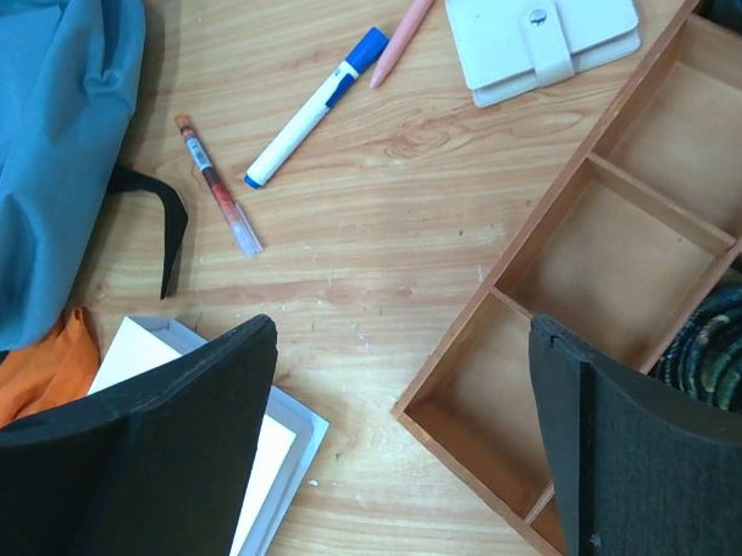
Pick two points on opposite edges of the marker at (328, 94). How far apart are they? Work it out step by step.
Actual size ≈ 14.3 cm
Edges: (249, 184), (382, 34)
Apparent size = √((382 − 249)² + (184 − 34)²) = 200 px
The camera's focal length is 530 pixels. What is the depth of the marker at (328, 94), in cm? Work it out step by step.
Depth = focal length × actual size / apparent size = 530 × 14.3 / 200 = 37.9 cm
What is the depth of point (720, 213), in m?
0.28
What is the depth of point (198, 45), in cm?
43.5
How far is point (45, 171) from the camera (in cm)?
36.6
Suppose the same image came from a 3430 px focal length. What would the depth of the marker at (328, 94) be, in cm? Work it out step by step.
Depth = focal length × actual size / apparent size = 3430 × 14.3 / 200 = 245.2 cm
